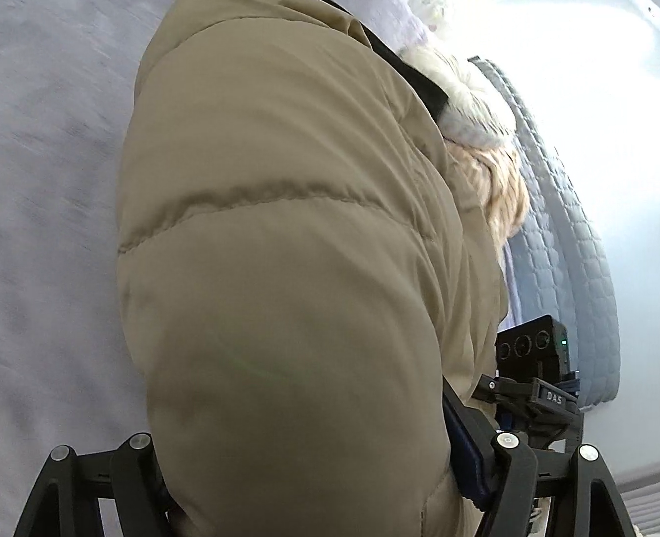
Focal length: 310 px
[INFO] the tan puffer jacket near (272,255) or the grey quilted blanket near (569,255) farther away: The grey quilted blanket.
[INFO] the tan puffer jacket near (272,255) → the surface at (288,445) length: 0.042 metres.
[INFO] point-to-point distance the grey quilted blanket near (569,255)–the surface at (498,401): 1.015 metres.
[INFO] the surface at (278,448) z-depth: 0.057 metres.
[INFO] depth of the surface at (188,386): 0.059 metres.
